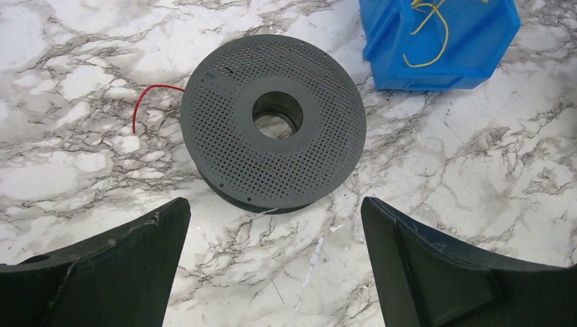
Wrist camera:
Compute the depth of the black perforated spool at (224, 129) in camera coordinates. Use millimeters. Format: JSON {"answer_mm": 299}
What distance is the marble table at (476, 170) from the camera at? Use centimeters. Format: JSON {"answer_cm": 41.7}
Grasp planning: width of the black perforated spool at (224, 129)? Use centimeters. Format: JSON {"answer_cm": 19.7}
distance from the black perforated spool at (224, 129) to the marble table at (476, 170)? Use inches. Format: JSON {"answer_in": 14.0}
